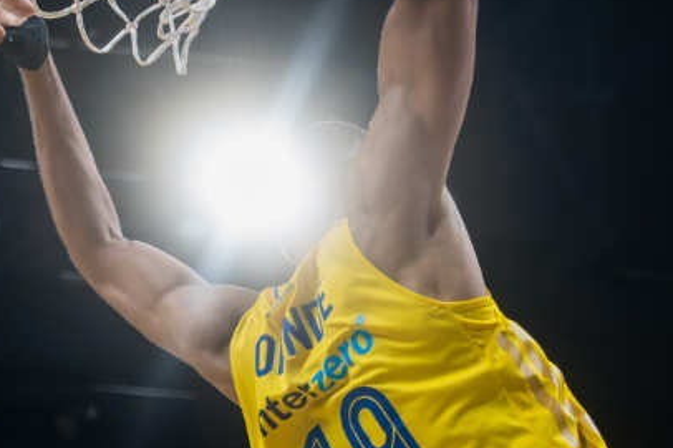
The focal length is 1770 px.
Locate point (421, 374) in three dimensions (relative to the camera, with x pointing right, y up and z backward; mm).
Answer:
(125, -220, -2633)

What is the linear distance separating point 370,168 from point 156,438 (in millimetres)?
8086

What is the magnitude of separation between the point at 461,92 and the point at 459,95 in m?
0.01

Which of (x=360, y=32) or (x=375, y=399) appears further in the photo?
(x=360, y=32)

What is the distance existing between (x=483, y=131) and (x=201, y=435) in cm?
292

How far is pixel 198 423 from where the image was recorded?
10.6 m

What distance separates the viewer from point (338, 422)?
2.69 metres

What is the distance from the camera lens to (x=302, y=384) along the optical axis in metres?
2.72

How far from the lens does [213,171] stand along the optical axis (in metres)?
8.98

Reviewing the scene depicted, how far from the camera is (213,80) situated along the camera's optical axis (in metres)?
9.18

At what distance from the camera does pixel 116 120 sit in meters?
9.29

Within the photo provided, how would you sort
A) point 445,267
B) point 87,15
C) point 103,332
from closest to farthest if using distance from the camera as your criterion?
point 445,267 < point 87,15 < point 103,332

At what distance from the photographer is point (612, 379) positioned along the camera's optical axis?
31.1 feet

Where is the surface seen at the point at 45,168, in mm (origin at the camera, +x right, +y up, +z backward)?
(-562, 107, -3393)

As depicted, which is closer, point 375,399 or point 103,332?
point 375,399

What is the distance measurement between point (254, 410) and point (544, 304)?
648 cm

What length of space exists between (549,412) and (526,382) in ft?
0.19

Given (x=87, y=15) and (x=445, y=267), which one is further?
(x=87, y=15)

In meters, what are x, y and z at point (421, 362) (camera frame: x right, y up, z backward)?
(0.12, -0.20, -2.63)

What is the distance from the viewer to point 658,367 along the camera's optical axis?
9.40 m

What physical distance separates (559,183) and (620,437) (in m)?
1.53

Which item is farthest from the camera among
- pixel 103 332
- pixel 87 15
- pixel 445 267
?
pixel 103 332

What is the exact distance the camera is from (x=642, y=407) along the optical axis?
9506 mm
